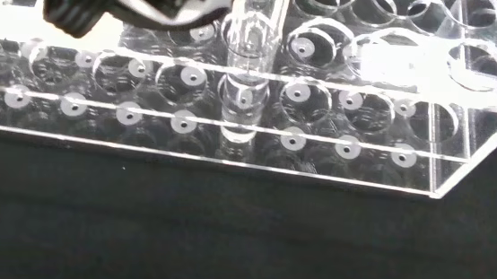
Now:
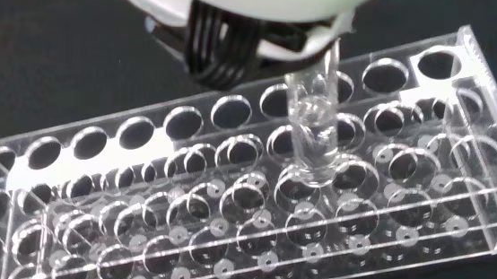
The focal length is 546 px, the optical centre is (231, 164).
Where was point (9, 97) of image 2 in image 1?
out of view
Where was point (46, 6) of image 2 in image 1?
out of view
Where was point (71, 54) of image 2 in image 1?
out of view
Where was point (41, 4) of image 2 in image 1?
out of view
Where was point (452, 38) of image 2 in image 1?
out of view
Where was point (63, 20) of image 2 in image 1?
out of view
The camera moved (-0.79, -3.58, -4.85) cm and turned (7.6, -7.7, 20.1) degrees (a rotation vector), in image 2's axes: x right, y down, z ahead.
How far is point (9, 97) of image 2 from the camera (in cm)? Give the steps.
In image 1: out of view, so can't triangulate
Depth by eye ~ 40.0 cm
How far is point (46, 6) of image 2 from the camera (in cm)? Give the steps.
In image 1: out of view, so can't triangulate
Depth by eye ~ 44.4 cm
